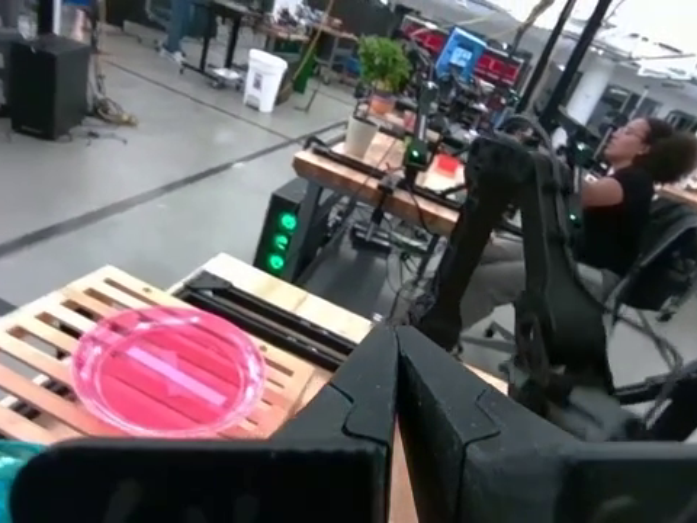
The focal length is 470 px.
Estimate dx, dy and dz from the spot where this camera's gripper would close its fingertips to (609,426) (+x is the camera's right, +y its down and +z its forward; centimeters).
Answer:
(19.3, 11.0, 25.3)

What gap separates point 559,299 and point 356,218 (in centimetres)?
251.3

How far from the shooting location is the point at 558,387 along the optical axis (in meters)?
0.40

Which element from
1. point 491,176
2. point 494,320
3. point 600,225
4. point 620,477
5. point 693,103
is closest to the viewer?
point 620,477

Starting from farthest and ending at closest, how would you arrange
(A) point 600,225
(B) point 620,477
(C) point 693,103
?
1. (C) point 693,103
2. (A) point 600,225
3. (B) point 620,477

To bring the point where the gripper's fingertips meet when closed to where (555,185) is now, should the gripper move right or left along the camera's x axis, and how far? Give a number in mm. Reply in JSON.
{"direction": "right", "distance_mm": 213}

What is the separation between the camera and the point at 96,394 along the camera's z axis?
1.176 feet

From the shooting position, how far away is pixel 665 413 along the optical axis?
628 millimetres

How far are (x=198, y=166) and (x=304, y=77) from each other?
2.69 metres

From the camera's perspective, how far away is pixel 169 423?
365mm

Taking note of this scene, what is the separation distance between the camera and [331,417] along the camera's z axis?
63 mm

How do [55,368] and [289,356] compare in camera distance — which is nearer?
[55,368]

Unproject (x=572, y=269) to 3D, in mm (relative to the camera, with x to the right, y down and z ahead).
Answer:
(224, 8, 463)

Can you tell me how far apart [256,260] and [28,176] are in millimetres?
1461

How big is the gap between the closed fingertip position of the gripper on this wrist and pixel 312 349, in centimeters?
66.5

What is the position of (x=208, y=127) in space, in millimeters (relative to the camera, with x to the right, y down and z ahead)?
(-1323, -1270, 4459)

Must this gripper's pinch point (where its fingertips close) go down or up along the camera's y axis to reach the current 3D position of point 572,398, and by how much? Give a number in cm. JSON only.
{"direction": "down", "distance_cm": 9.7}

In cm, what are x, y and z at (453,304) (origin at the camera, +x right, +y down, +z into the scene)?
(14.7, 6.0, 65.5)

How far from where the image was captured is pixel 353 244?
2855mm

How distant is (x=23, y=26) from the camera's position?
341.6cm

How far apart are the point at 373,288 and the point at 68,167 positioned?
6.705 ft

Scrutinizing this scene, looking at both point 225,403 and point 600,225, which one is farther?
point 600,225

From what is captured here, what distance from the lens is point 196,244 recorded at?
2.60 meters

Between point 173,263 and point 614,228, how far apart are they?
6.495 feet

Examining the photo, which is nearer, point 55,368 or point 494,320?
point 55,368

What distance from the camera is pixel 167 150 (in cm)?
366.4

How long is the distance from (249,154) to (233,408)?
3.96 metres
